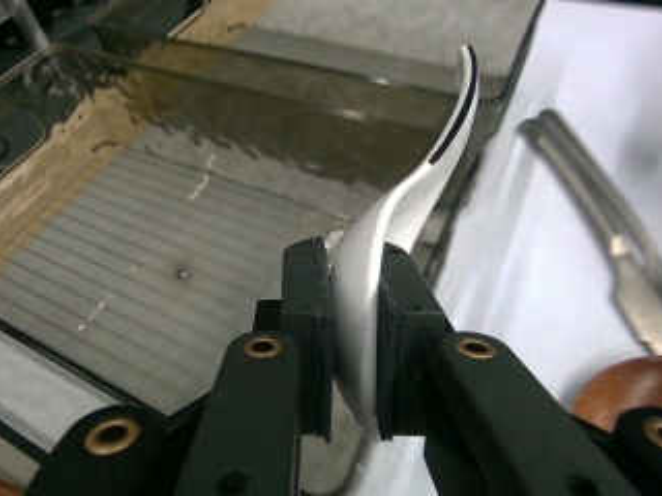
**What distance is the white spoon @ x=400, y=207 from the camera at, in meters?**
About 0.124 m from the camera.

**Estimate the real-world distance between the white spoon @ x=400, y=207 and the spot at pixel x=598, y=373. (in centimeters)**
Close to 15.2 cm.

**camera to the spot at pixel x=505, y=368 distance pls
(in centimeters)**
About 6.8 cm.

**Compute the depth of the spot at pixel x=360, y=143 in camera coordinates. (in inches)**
Looks like 8.7 in.

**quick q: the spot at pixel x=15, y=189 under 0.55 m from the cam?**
Yep.

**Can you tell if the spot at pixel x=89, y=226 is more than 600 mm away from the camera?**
Nope.

